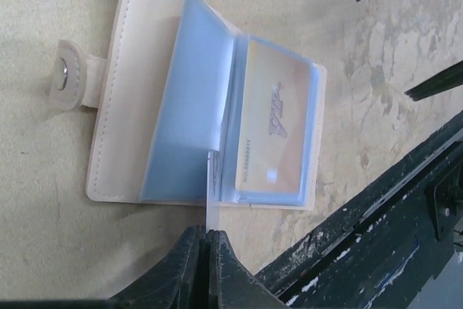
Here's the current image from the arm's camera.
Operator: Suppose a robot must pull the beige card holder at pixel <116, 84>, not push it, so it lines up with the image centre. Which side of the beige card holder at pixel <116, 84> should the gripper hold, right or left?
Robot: right
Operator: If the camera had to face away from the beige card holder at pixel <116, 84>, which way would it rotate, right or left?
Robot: right
